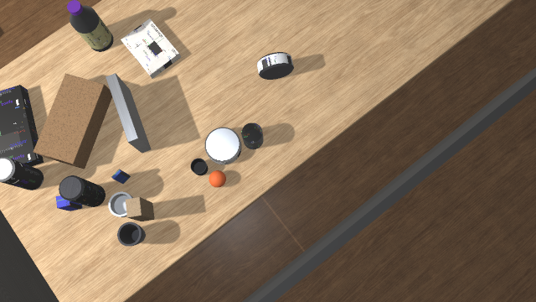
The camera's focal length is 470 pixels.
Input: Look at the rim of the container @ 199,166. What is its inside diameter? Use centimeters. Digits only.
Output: 3
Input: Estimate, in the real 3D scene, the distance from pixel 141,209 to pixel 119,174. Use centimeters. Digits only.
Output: 11
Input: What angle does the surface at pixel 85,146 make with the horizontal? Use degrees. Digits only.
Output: 90
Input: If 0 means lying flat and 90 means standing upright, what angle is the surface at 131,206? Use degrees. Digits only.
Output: 0
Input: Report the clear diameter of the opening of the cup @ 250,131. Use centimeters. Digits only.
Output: 5
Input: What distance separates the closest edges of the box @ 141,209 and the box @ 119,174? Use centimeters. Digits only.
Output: 7
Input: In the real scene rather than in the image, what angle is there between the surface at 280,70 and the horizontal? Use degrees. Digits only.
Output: 89
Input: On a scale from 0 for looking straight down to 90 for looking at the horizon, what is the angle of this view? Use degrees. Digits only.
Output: 13
